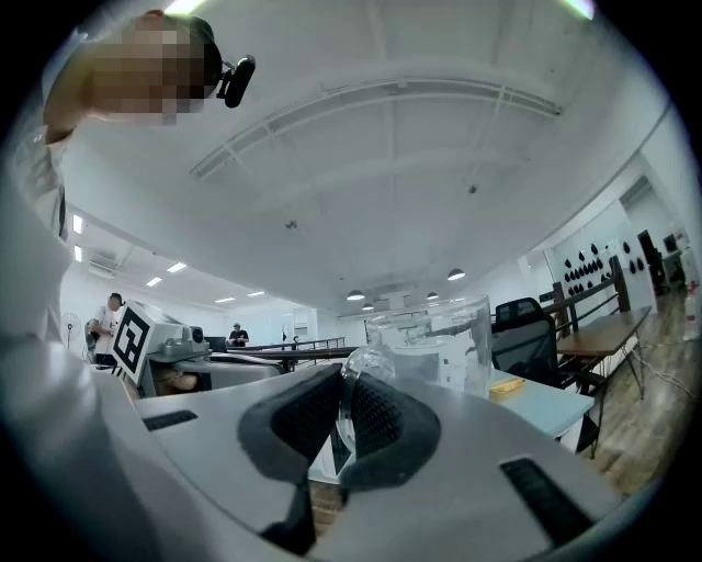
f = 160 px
(1) Please tell me whether the point at (423,135) or the point at (393,192) is farther from the camera.
Solution: The point at (393,192) is deeper.
(2) Check whether the distance from the camera to the point at (347,216) is below 2 m.
Solution: no
(3) Which sits further from the lens, the point at (484,175) or the point at (396,133)?
Solution: The farther one is the point at (484,175).
(4) Depth comparison between the point at (395,203) and the point at (207,187): which is farther?
Solution: That's the point at (395,203).
(5) Work out how far the point at (393,192) is from the point at (396,133).
Solution: About 1.15 m apart.
(6) How far apart are the point at (423,135) and the point at (395,203) in real space, point to point?
Solution: Straight line: 1.43 m.
